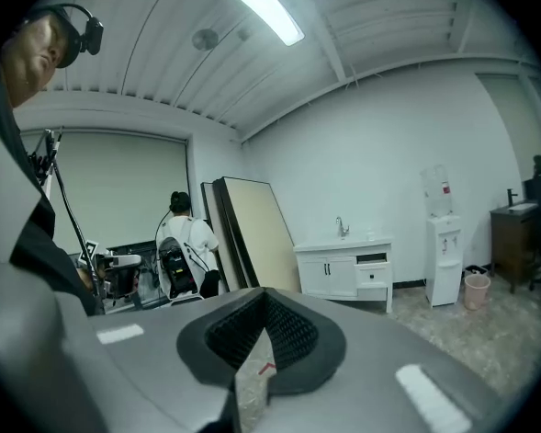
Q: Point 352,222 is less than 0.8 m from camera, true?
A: No
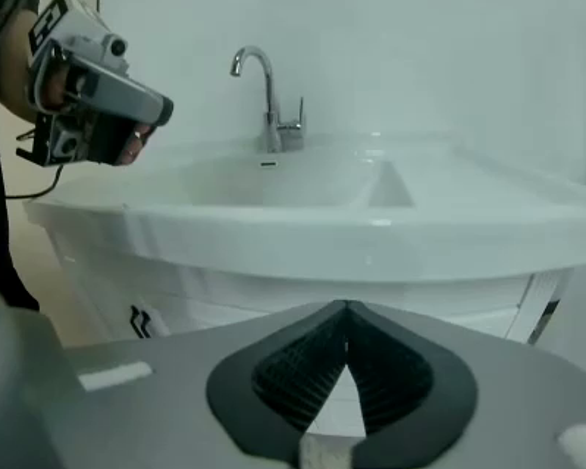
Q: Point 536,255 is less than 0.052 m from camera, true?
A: No
